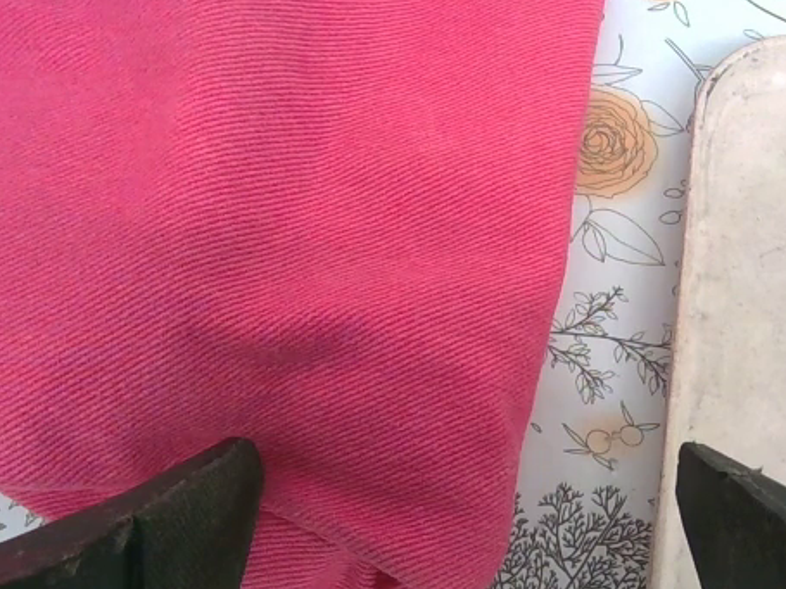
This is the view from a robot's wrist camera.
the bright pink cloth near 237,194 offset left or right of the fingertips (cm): left 5.0
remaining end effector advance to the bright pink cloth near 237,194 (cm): 4.0
